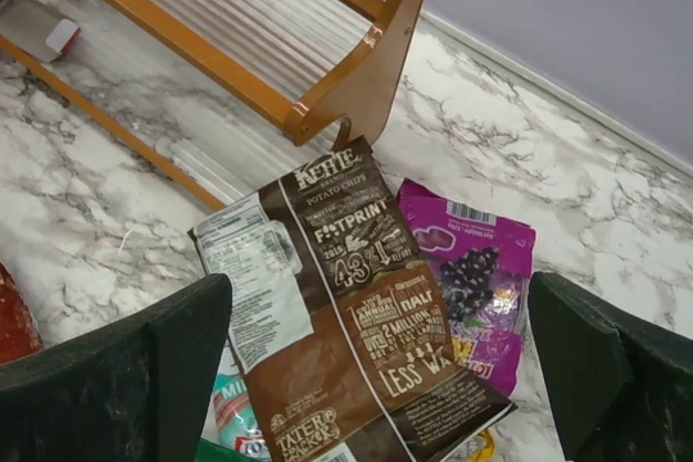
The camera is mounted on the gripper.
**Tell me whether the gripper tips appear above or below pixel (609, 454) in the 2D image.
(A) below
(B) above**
B

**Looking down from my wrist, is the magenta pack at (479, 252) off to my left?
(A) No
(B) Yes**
A

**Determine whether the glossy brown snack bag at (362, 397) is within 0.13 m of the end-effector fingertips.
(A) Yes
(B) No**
B

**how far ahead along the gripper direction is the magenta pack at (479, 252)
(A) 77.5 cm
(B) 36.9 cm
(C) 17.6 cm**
C

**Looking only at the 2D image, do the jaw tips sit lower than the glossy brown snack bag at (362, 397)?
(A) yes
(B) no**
B

